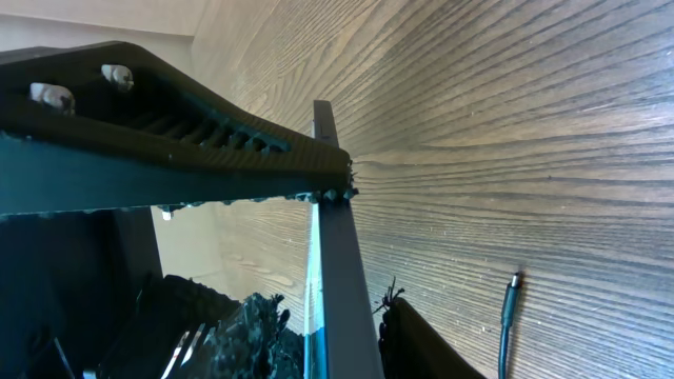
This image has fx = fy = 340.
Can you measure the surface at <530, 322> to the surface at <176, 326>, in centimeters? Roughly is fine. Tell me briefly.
20 centimetres
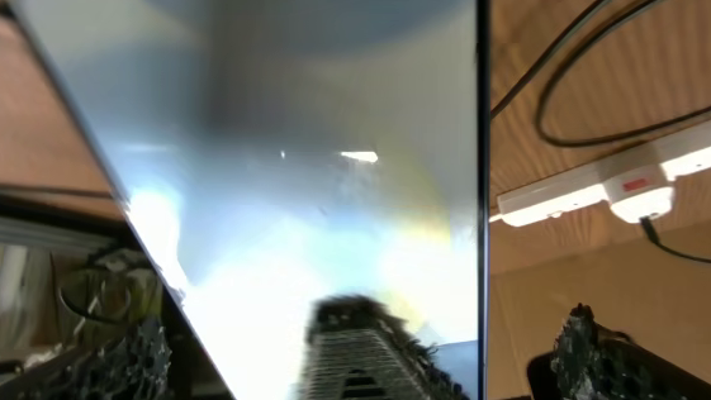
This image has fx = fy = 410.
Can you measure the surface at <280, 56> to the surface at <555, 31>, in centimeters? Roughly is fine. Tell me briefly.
21 centimetres
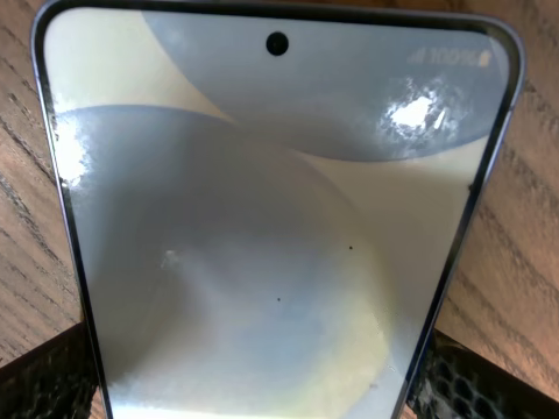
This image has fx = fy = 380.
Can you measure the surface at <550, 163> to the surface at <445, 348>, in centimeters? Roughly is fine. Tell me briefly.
4 centimetres
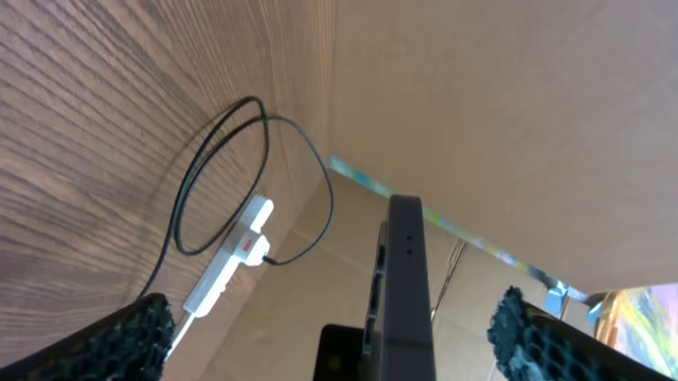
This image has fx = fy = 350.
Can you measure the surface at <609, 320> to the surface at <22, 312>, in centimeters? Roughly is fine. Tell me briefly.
117 centimetres
